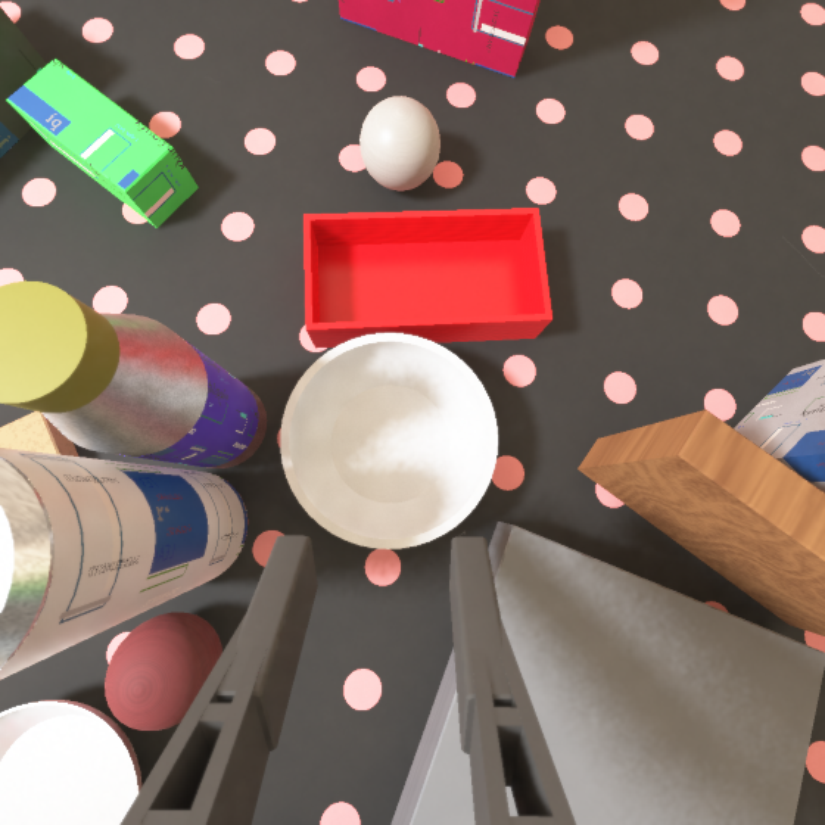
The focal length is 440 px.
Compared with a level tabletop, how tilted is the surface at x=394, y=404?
0 deg
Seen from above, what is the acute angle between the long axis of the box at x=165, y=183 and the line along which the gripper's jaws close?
38 deg
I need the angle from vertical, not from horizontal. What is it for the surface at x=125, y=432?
21 deg
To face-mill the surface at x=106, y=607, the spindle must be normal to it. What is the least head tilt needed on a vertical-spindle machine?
90 deg
